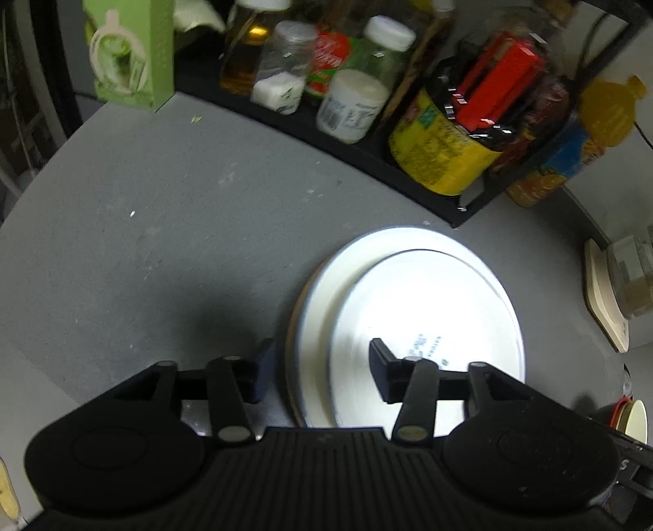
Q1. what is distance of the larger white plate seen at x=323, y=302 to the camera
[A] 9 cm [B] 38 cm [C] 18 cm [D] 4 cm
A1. [C] 18 cm

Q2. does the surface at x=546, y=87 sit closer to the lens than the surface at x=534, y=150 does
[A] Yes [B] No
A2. [B] No

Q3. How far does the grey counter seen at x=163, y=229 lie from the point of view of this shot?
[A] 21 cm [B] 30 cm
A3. [A] 21 cm

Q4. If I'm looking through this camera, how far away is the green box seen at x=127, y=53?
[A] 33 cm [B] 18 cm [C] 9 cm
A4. [B] 18 cm

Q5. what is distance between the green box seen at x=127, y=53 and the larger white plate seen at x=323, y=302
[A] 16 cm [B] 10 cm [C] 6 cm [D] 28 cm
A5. [D] 28 cm

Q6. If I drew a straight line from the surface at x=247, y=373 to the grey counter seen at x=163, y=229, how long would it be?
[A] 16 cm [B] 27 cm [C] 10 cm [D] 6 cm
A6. [A] 16 cm

